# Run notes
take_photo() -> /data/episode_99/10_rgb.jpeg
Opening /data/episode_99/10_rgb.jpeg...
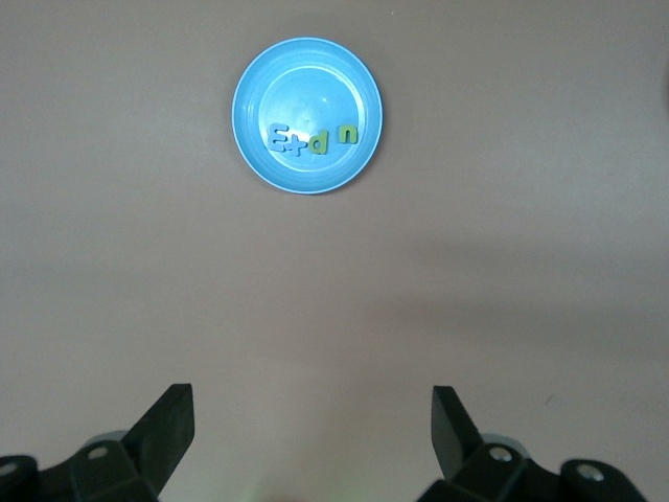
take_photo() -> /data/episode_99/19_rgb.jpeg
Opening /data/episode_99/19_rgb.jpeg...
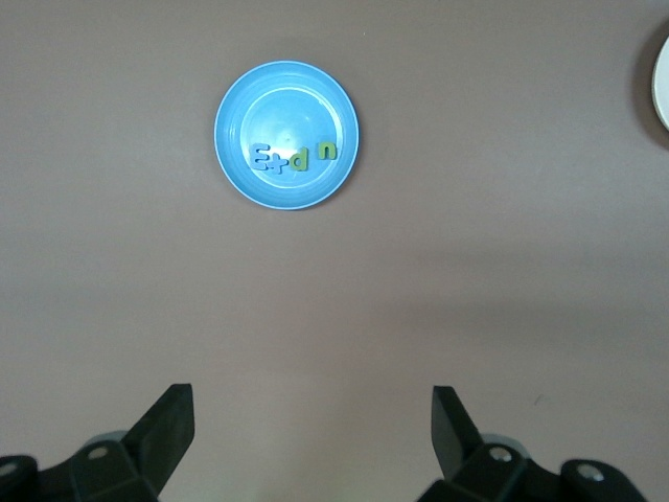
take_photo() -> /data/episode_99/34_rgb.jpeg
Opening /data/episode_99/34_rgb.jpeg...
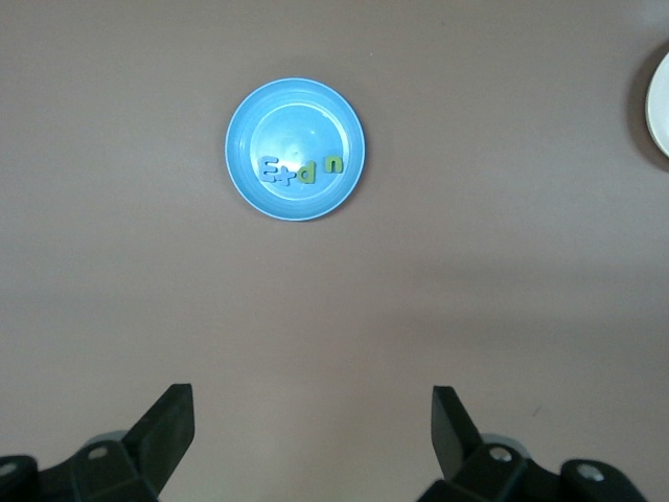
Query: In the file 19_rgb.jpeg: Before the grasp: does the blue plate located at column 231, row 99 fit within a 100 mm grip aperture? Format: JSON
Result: {"estimate": false}
